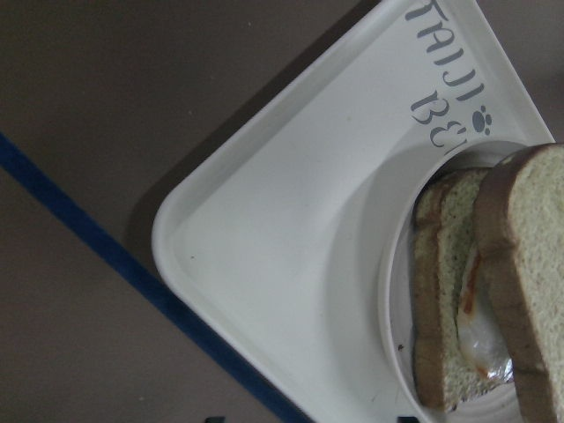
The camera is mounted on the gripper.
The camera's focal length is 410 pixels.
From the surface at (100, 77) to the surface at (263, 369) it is 16 centimeters.
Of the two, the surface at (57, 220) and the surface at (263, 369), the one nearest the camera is the surface at (57, 220).
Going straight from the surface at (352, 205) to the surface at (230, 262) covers 8 centimeters.
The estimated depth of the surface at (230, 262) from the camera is 21 centimeters.
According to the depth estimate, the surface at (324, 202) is 23 centimeters from the camera.
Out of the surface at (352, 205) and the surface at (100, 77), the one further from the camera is the surface at (352, 205).
